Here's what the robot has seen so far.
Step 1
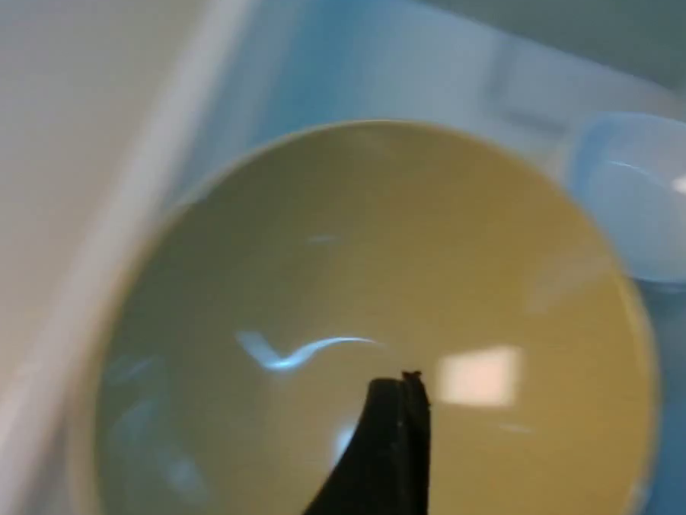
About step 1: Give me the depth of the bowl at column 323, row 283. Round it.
Roughly 34 cm

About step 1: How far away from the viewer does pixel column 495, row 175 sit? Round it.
Roughly 32 cm

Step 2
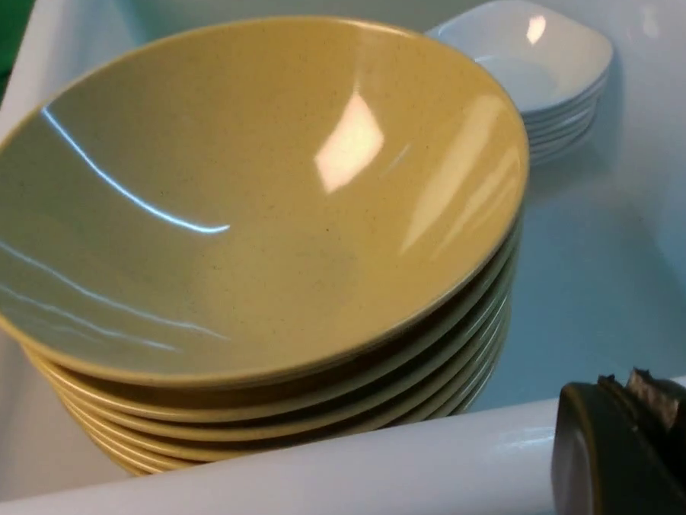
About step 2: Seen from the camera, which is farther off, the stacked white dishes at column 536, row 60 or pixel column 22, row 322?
The stacked white dishes at column 536, row 60

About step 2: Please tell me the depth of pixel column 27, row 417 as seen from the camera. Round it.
Roughly 28 cm

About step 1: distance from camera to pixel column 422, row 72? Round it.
Roughly 53 cm

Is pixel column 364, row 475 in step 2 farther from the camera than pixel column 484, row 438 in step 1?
No

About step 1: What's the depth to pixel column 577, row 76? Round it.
Roughly 57 cm

